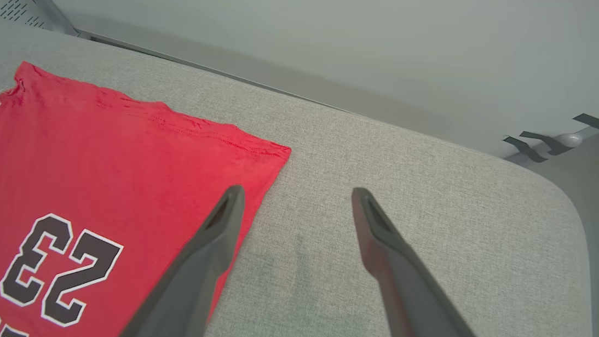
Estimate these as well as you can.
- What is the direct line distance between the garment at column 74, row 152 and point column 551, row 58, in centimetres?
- 61.5 cm
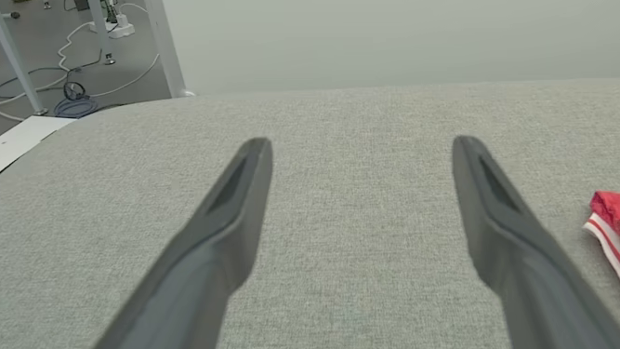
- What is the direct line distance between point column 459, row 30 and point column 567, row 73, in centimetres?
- 18.9 cm
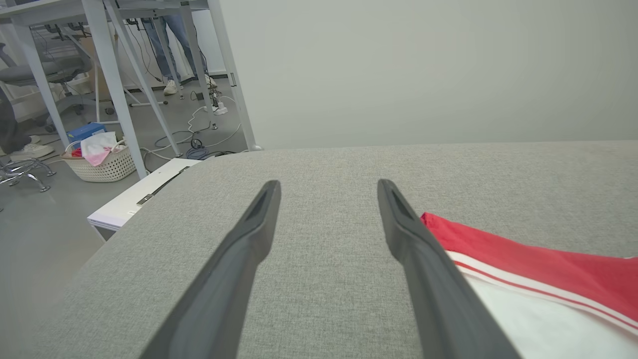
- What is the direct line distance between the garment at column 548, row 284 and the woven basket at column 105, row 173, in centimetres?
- 148.2 cm
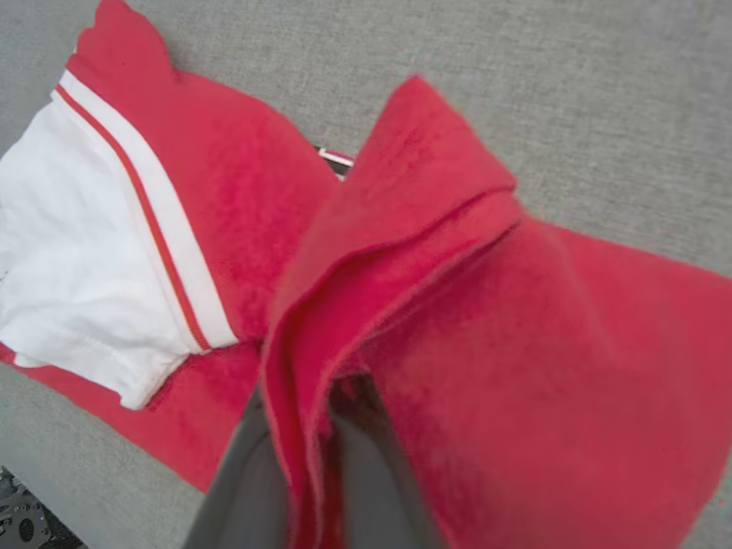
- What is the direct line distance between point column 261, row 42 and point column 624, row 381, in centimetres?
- 19.3 cm
